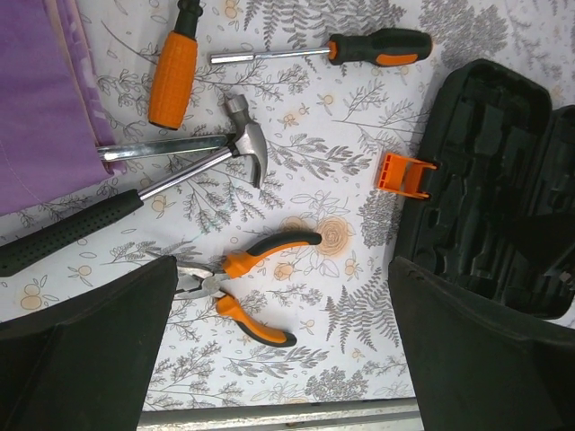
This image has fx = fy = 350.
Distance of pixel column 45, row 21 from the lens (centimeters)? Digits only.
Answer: 21.1
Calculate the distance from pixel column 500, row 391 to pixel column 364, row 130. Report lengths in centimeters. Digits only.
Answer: 28.7
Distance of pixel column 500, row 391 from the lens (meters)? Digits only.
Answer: 0.072
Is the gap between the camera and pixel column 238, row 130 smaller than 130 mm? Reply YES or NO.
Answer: NO
